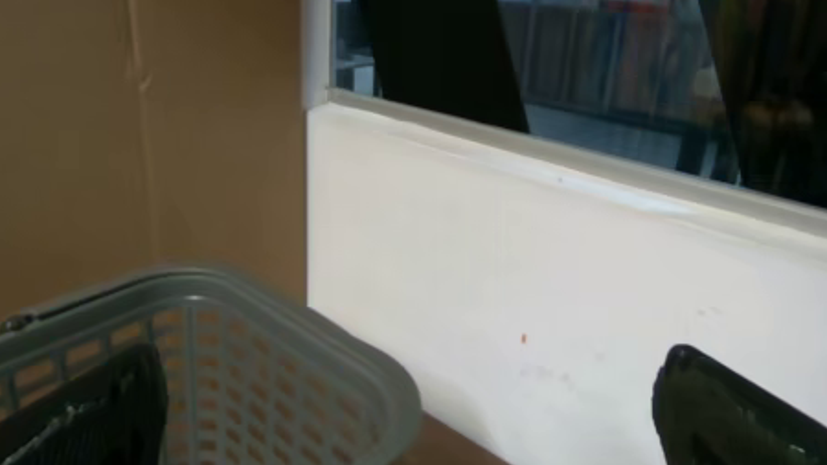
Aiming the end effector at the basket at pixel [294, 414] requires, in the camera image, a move down.
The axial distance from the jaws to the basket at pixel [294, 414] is 10.7 inches.
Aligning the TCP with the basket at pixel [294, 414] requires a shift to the left.
